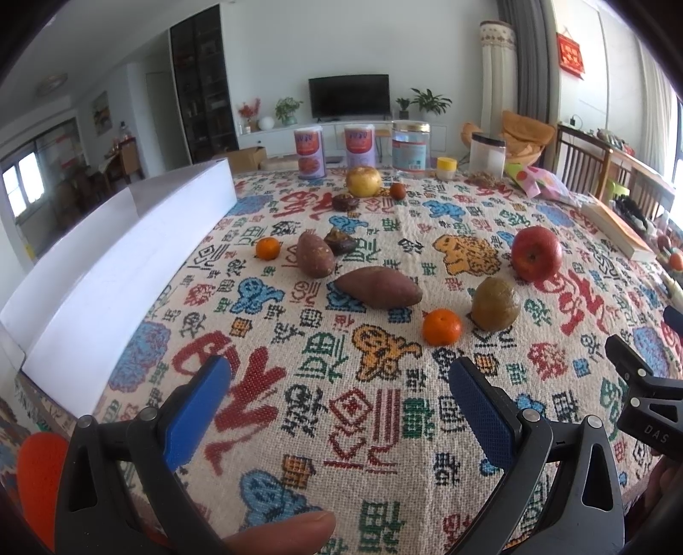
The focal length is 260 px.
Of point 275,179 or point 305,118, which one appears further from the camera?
point 305,118

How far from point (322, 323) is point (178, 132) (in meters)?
4.52

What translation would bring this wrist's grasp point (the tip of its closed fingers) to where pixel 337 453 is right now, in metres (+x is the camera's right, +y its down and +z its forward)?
(0.000, 0.081, 0.021)

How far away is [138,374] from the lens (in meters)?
0.20

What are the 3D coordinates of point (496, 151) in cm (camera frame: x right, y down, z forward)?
(34.3, -28.3, 44.3)

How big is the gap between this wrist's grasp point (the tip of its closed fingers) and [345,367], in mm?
83

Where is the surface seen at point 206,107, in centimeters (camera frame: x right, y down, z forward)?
(-163.1, -217.1, 244.6)

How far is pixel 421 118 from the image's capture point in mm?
2350

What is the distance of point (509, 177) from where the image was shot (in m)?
0.53

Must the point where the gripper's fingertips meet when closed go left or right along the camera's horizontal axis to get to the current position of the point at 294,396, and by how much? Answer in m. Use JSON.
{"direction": "left", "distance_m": 0.033}

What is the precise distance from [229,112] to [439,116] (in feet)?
7.92

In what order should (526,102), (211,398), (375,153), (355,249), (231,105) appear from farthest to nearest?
(231,105), (526,102), (375,153), (355,249), (211,398)

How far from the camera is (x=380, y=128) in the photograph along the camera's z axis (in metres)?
2.38

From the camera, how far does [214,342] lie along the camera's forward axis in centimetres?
23.3

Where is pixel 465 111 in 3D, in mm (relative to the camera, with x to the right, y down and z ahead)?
(1402, -1886, 2213)

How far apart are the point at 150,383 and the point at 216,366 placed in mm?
177

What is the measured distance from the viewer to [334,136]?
2540 millimetres

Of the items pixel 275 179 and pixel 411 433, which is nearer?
pixel 411 433

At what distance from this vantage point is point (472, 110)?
85.94 inches

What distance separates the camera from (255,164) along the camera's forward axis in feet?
8.40

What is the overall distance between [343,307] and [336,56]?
3059 mm

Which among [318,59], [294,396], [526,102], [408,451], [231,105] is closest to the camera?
[408,451]

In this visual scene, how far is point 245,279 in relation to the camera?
0.30 m

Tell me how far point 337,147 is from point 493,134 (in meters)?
1.71

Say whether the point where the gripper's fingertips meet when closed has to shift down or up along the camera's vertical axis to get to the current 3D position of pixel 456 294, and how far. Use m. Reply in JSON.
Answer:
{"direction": "up", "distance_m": 0.022}

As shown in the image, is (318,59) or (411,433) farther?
(318,59)

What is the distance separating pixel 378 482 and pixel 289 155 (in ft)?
10.19
